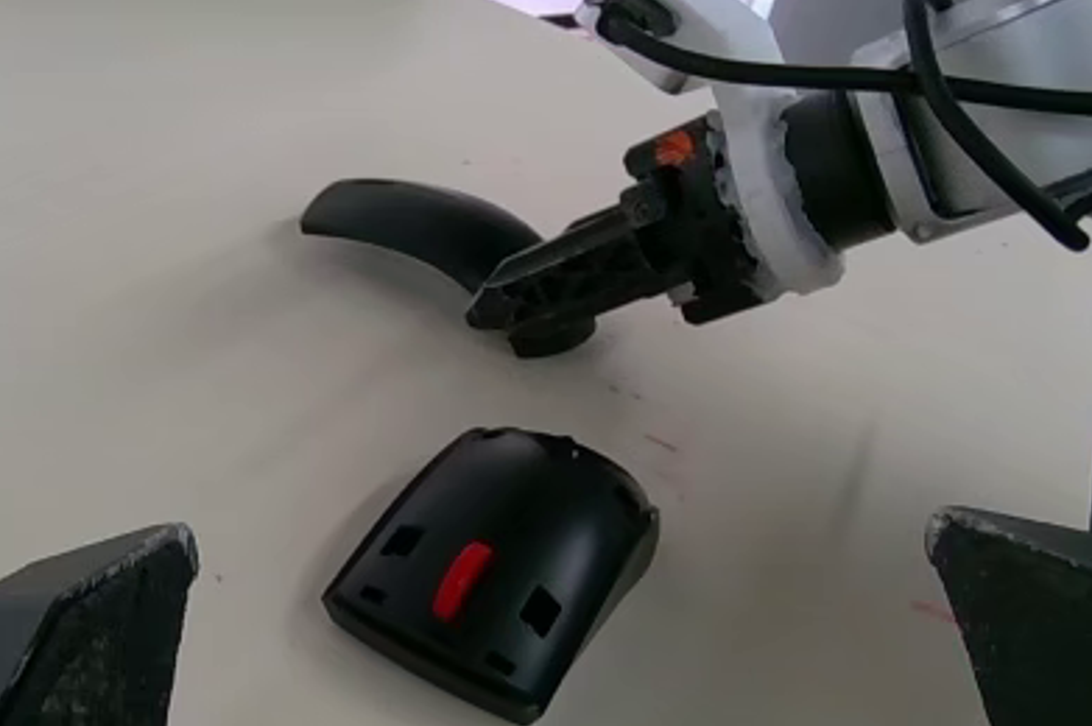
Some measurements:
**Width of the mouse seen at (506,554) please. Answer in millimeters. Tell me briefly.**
The mouse seen at (506,554) is approximately 56 millimeters in width.

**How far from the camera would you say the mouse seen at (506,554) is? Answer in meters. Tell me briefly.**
The mouse seen at (506,554) is at a depth of 0.249 meters.

